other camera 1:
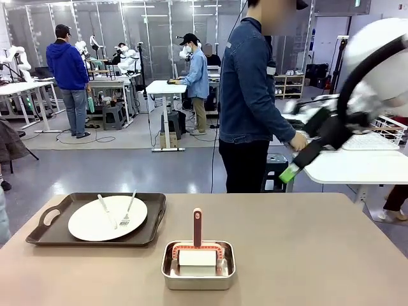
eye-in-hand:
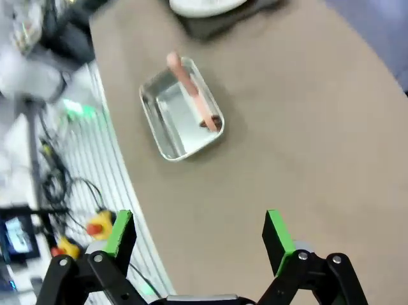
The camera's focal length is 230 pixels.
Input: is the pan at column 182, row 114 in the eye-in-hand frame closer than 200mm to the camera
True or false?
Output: false
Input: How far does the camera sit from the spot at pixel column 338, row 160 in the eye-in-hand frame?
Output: about 353mm
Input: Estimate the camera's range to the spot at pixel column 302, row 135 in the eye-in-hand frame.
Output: about 381mm
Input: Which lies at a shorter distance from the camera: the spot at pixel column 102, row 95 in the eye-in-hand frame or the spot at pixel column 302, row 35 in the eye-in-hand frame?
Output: the spot at pixel column 302, row 35 in the eye-in-hand frame
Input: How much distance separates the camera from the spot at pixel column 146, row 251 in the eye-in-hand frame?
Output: about 612mm
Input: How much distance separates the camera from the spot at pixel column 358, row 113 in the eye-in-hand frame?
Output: about 348mm
